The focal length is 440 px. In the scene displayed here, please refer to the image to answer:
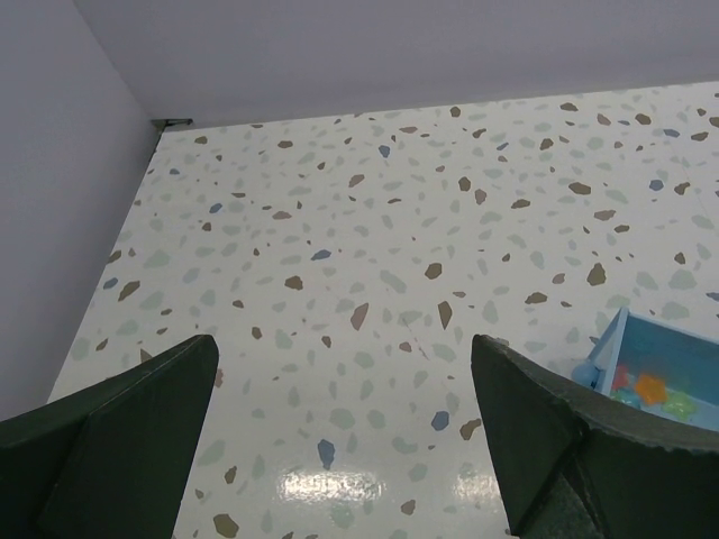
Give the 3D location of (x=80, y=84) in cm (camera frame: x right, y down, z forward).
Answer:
(-31.7, -20.8, 47.9)

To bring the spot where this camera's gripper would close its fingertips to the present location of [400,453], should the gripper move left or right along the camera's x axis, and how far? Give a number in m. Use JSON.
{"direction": "right", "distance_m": 0.033}

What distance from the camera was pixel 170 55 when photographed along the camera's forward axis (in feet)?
1.719

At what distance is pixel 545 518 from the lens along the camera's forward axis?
0.294ft

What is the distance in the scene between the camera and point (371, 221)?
0.444 metres

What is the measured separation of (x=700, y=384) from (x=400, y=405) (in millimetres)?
209

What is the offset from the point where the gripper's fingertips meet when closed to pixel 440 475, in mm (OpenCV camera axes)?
(60, 118, 159)

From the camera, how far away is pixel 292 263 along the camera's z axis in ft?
1.407

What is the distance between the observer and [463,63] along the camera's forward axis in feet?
1.708

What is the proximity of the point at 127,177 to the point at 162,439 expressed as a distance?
532 mm

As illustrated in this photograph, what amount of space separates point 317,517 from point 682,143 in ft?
1.620

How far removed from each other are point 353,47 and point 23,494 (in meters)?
0.534

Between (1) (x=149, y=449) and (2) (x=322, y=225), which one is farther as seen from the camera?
(2) (x=322, y=225)

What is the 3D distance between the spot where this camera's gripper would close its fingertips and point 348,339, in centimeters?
22.9

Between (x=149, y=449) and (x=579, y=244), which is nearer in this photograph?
(x=149, y=449)

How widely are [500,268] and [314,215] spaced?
0.196 m

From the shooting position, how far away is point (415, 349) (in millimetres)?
362

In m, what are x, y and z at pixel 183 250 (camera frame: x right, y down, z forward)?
(-0.191, -0.023, 0.457)

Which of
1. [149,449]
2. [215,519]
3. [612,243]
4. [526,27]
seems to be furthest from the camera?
[526,27]

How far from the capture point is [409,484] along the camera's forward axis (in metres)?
0.307

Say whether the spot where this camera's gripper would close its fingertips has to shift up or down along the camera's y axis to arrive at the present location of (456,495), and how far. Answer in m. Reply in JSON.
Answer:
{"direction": "down", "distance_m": 0.129}

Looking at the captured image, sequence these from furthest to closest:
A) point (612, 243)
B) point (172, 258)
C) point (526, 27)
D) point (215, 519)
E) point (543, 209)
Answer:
point (526, 27) → point (172, 258) → point (543, 209) → point (612, 243) → point (215, 519)

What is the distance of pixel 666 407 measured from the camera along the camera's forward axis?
308 mm

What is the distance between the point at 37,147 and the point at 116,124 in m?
0.130

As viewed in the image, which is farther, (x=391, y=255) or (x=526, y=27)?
(x=526, y=27)

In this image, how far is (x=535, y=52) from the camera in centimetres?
50.6

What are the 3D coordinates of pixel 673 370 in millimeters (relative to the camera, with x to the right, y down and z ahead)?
(213, 67, 300)
